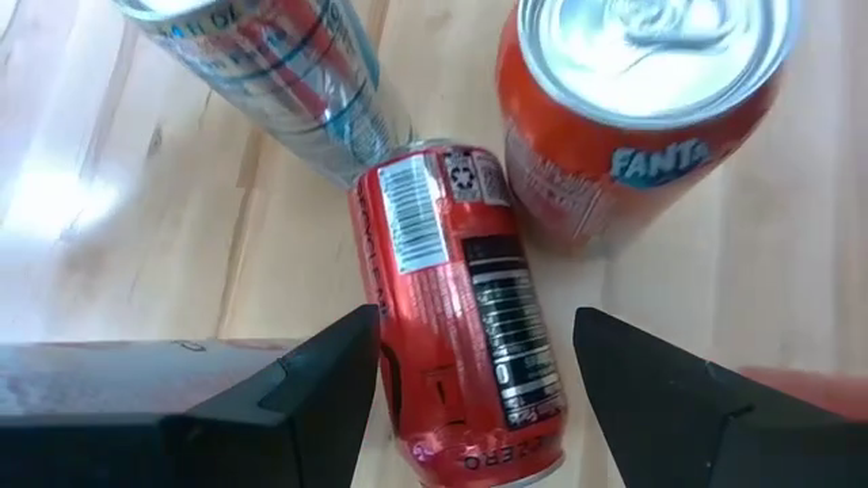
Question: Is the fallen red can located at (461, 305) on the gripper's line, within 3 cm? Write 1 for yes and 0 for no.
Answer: 1

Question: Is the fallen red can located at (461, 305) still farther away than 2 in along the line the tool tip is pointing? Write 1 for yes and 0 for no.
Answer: 0

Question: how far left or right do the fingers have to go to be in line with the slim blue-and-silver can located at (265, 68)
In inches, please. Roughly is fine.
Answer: 2 in to the left

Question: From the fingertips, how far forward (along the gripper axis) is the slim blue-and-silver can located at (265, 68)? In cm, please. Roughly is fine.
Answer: approximately 3 cm

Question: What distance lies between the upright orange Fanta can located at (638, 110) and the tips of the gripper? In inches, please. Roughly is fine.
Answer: approximately 2 in

